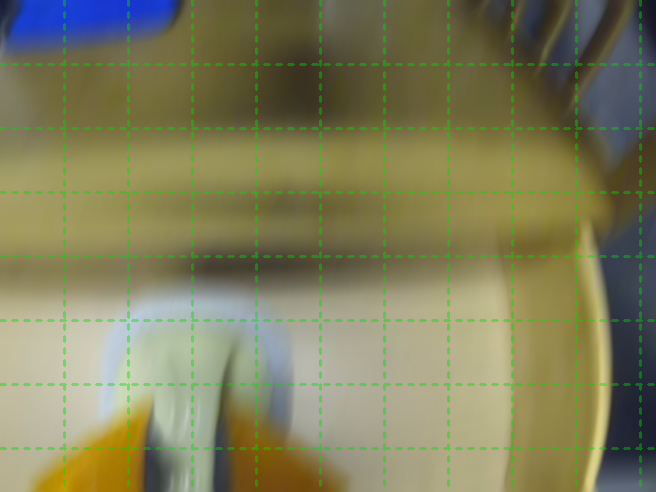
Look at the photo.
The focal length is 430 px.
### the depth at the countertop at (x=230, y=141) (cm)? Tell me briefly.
The depth is 22 cm.

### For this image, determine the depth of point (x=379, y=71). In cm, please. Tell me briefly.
27 cm.

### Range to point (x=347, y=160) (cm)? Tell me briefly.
The depth is 23 cm.

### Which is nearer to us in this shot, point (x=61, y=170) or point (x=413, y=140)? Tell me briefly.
Looks like point (x=61, y=170).

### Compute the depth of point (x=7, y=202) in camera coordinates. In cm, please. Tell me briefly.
Its depth is about 18 cm.

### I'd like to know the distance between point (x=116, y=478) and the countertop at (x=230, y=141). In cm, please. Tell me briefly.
Approximately 19 cm.

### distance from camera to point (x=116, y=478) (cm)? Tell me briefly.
Roughly 8 cm.

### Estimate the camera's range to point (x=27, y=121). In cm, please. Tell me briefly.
20 cm.

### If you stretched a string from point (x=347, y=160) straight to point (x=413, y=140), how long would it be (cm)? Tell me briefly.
Estimated: 5 cm.

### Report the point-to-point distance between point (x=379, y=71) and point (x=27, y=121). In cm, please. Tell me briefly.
That's roughly 23 cm.

